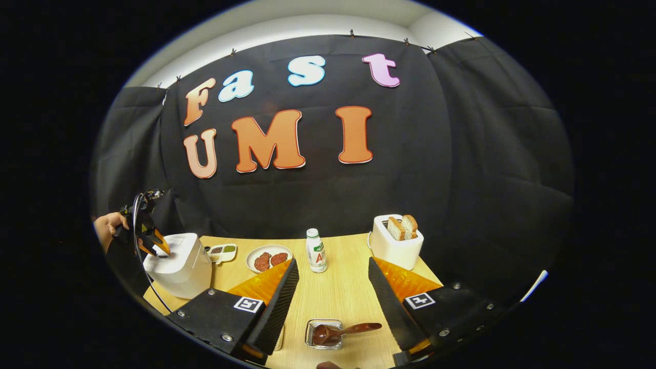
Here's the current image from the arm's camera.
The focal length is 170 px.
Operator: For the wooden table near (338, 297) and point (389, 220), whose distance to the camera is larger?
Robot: point (389, 220)
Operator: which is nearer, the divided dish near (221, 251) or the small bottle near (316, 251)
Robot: small bottle
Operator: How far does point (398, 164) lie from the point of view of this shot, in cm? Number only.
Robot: 75.9
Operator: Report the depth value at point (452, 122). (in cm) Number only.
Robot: 64.8
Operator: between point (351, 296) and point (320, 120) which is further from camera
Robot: point (320, 120)
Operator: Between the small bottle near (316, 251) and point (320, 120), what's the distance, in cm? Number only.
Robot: 61.9
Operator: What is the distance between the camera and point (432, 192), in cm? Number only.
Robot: 78.4
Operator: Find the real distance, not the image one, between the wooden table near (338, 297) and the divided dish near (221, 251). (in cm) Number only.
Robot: 62.9
